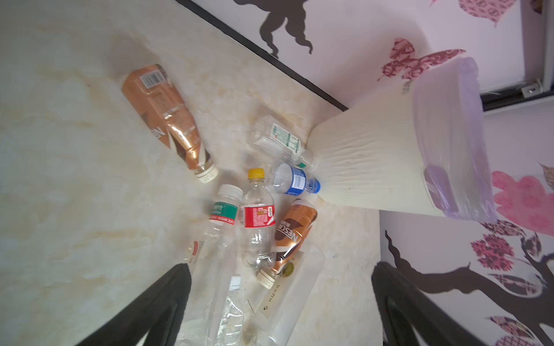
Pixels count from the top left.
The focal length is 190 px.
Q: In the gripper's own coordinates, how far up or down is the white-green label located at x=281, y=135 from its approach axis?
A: In the gripper's own frame, the vertical correction needed to align with the white-green label located at x=281, y=135 is 3.0 cm down.
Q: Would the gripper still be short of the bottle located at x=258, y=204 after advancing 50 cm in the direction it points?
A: no
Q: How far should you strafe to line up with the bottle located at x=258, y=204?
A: 3.3 cm to the left, roughly.
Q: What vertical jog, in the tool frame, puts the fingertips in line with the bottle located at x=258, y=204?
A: The up/down move of the end effector in its own frame that lines it up with the bottle located at x=258, y=204 is 11.3 cm down.
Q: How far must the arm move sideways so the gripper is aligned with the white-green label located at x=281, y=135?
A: Roughly 0.7 cm to the right for the white-green label located at x=281, y=135.
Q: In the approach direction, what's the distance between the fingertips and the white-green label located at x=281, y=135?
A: That'd be 29.0 cm.
